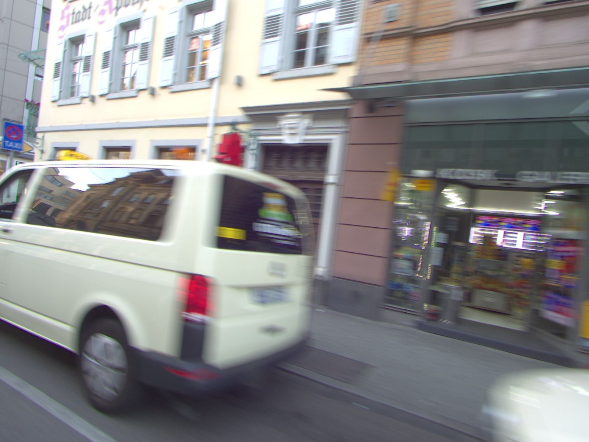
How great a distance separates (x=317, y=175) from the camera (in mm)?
7604

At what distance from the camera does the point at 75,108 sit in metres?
12.0

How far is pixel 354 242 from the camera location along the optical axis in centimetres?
667

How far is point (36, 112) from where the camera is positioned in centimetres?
1416

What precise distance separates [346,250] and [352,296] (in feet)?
2.70

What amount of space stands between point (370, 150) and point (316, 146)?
1377mm

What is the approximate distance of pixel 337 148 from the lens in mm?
7227

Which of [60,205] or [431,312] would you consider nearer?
[60,205]

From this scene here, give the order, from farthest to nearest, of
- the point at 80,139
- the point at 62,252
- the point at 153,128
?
the point at 80,139 > the point at 153,128 > the point at 62,252

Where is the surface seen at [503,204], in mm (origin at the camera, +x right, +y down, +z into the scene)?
(6032, -460, 10656)

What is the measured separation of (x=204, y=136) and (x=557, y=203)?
28.9ft

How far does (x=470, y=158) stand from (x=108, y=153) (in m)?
10.2

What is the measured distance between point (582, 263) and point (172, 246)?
5540 millimetres

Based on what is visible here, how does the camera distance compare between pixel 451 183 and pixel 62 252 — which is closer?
pixel 62 252

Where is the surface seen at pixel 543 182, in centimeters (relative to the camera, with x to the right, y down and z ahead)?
(364, -54, 542)

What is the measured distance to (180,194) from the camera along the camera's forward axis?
264 cm

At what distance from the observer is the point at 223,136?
8783mm

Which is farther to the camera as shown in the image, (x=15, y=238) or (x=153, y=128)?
(x=153, y=128)

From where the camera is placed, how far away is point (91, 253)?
288 cm

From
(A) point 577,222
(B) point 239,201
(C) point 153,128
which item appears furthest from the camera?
(C) point 153,128

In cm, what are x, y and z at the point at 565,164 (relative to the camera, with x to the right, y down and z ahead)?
(388, -78, 529)

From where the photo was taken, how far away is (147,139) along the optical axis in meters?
10.1

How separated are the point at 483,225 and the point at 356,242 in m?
8.95
